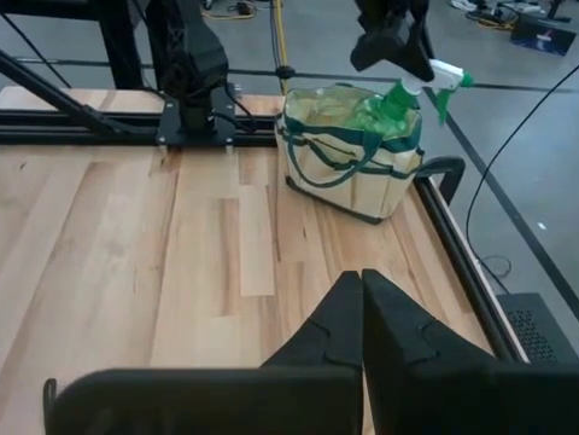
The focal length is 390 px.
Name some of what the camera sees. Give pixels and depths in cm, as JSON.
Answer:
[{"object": "green spray bottle", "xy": [399, 103], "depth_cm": 50.0}]

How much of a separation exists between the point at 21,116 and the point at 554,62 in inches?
166.16

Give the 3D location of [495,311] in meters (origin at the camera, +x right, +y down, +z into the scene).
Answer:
(0.261, 0.118, 0.471)

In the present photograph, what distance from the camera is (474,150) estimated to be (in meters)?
2.306

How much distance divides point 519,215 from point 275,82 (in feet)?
5.677

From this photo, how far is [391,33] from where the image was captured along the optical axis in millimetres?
359

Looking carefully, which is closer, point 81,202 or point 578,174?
point 81,202

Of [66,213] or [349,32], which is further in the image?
[349,32]

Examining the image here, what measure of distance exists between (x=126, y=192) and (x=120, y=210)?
3.8 cm

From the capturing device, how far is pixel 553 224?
1871 mm

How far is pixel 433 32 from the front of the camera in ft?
12.154

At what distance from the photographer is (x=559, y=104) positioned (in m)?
2.841

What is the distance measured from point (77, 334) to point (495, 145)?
2.522 m

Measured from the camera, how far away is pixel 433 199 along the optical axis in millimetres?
614

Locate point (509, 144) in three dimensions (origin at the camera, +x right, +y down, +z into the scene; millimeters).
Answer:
(1412, -469, 2383)

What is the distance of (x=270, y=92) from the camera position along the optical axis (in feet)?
8.384

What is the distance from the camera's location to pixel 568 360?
61.6 centimetres

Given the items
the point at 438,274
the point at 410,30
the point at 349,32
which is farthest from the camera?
the point at 349,32
